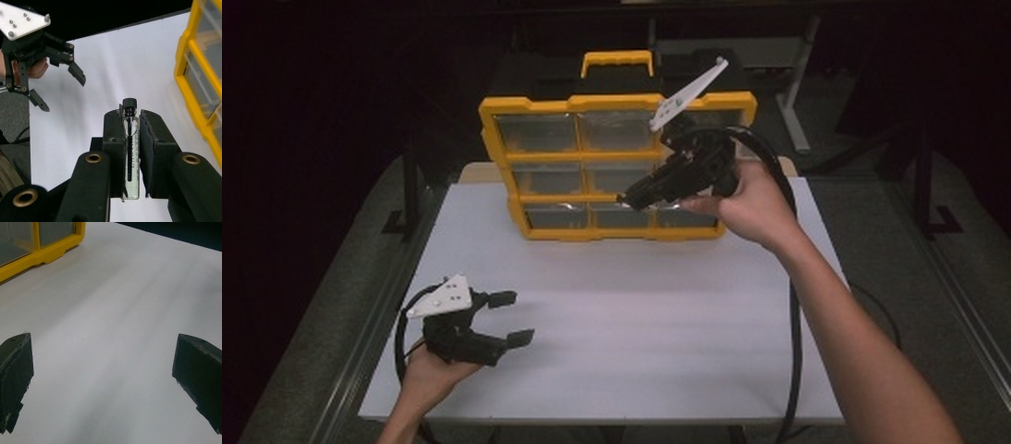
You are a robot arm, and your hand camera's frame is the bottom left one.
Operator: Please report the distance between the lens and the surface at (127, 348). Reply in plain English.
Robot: From where the picture was taken, the surface at (127, 348) is about 25.4cm away.
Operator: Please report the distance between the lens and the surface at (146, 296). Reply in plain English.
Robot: From where the picture was taken, the surface at (146, 296) is about 34.2cm away.
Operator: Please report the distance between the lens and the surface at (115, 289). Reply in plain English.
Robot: From where the picture was taken, the surface at (115, 289) is about 34.0cm away.
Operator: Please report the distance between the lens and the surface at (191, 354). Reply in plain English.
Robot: From where the picture was taken, the surface at (191, 354) is about 7.9cm away.
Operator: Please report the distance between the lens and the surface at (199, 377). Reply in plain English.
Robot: From where the picture was taken, the surface at (199, 377) is about 7.6cm away.
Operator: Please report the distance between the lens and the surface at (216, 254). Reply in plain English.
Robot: From where the picture was taken, the surface at (216, 254) is about 51.5cm away.
